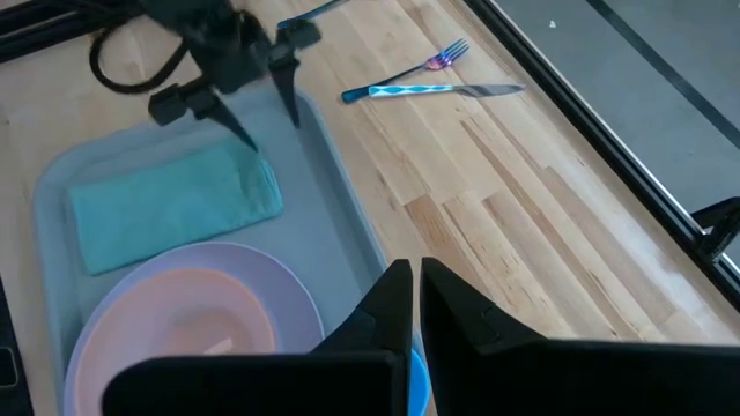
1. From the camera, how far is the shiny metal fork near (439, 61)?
About 22.0 in
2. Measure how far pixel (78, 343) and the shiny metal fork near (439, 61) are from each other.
About 22.1 in
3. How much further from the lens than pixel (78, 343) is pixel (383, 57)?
About 7.8 in
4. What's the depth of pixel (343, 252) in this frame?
About 17.5 in
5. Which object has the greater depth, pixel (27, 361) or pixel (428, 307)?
Pixel (27, 361)
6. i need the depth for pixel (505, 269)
About 17.6 in
